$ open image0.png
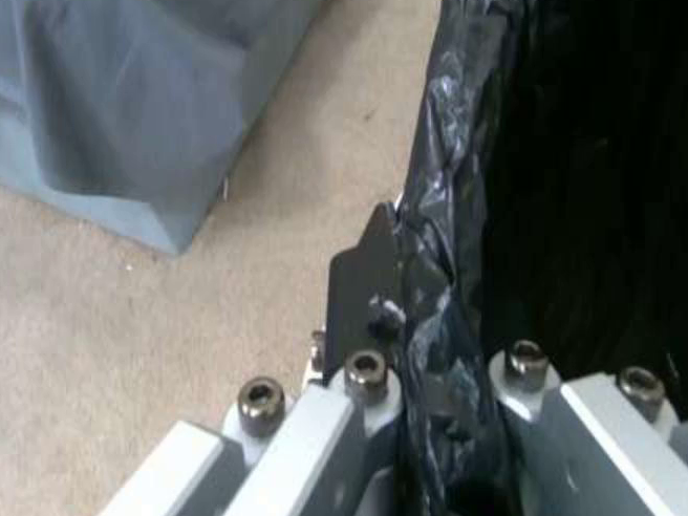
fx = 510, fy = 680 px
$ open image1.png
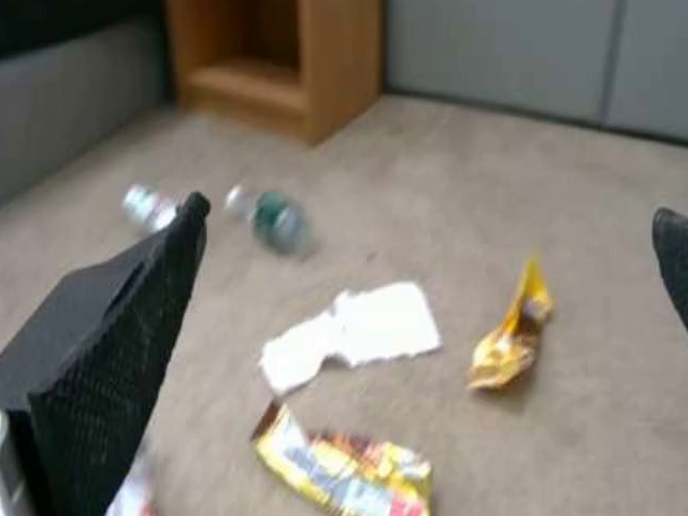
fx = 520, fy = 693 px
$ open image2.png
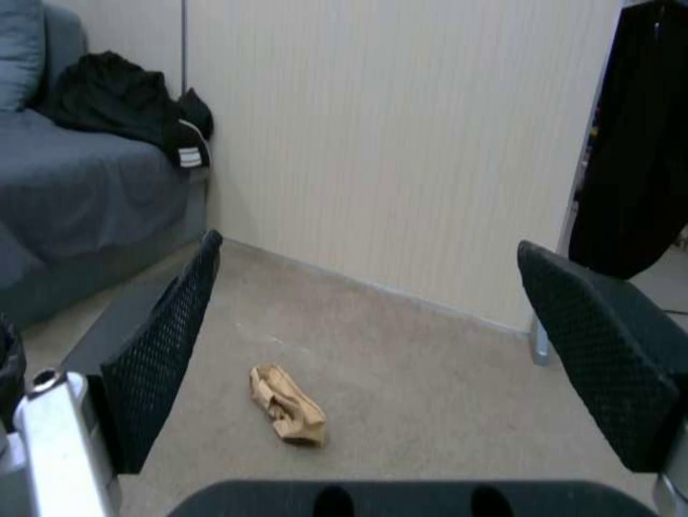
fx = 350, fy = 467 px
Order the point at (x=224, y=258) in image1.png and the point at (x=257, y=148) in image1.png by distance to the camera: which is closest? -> the point at (x=224, y=258) in image1.png
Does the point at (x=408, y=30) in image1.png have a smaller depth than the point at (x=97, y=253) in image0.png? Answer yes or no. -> no
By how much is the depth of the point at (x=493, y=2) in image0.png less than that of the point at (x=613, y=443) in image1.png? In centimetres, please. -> 41.2 cm
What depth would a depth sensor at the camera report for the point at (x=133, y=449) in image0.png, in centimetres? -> 47.8 cm
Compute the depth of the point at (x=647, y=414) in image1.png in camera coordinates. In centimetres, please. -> 56.1 cm
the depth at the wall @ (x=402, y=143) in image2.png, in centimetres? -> 111.5 cm
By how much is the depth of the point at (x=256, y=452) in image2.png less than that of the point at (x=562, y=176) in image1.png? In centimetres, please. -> 37.3 cm
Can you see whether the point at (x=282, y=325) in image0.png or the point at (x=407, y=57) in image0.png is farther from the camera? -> the point at (x=407, y=57) in image0.png
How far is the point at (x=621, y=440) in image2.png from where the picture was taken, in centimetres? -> 8.3 cm
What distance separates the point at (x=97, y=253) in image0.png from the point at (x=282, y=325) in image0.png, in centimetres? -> 25.0 cm
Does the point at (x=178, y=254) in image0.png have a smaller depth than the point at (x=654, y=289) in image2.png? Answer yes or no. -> yes
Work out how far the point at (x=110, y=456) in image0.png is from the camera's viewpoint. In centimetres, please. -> 47.9 cm
